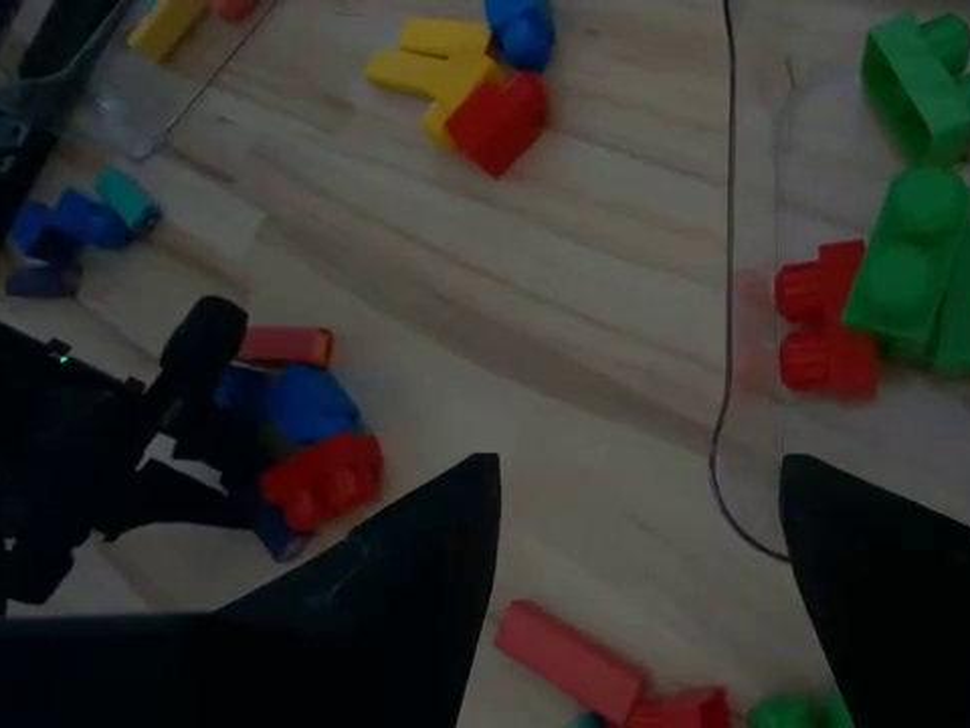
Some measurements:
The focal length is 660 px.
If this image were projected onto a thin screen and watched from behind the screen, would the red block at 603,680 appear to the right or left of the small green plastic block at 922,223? right
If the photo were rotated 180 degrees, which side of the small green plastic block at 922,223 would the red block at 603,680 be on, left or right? right
